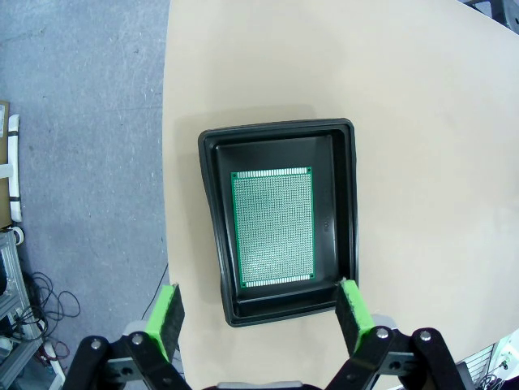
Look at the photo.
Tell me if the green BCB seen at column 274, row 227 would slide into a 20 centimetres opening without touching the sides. Yes.
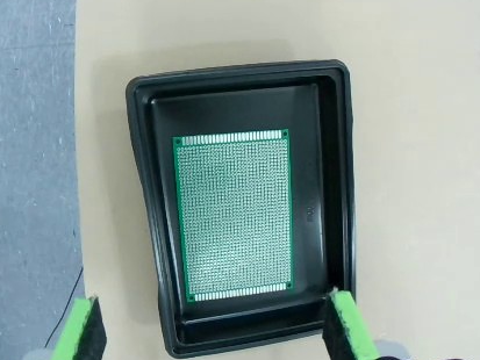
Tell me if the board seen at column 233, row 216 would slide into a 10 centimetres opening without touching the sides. Yes.
